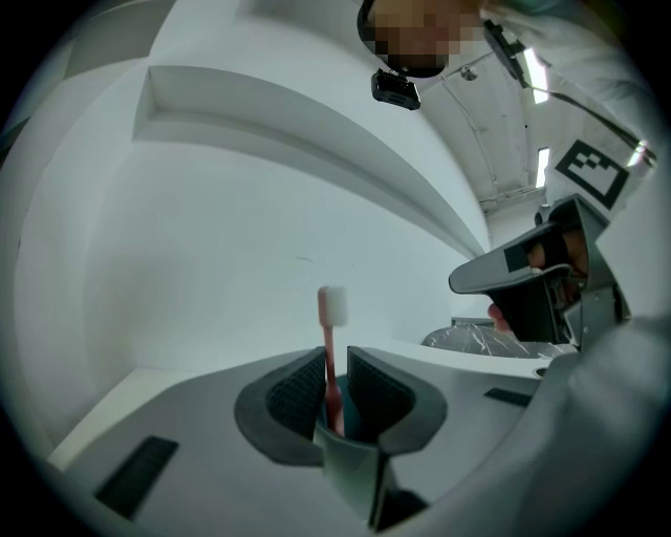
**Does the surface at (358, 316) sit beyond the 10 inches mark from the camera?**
yes

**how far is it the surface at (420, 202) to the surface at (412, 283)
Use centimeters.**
It comes to 50.9 centimeters.

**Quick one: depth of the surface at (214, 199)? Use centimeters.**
Estimated at 31.4 centimeters.

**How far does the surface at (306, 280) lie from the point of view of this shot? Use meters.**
Somewhere near 0.431 meters.

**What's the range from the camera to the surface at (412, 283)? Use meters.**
Its depth is about 0.732 meters.

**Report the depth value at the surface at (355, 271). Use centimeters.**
About 53.4 centimeters from the camera.

